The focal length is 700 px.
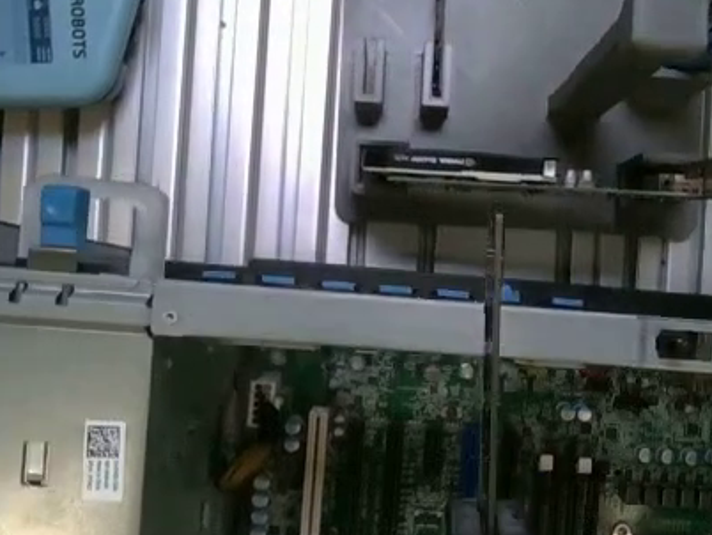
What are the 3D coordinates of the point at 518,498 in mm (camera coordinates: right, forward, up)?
(88, 365, -125)

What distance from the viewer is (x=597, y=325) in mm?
221

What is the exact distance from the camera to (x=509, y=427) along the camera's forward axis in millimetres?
368

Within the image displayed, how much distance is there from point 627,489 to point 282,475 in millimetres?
186

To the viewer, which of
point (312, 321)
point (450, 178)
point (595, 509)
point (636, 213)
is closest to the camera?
point (312, 321)

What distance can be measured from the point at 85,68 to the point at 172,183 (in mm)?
70

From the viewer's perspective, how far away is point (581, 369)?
0.365 meters

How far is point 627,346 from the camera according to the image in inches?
8.69

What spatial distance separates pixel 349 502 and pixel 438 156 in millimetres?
187

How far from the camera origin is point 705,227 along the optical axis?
39.2cm

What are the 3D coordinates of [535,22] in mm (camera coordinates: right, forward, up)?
(102, 392, 139)

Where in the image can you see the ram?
(493, 371)

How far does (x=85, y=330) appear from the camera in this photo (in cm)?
22.9

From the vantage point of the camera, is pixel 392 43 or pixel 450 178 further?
pixel 392 43

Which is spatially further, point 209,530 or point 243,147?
point 243,147

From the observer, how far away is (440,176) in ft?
1.043

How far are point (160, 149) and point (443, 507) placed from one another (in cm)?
25.0

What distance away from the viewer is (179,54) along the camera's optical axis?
405 mm
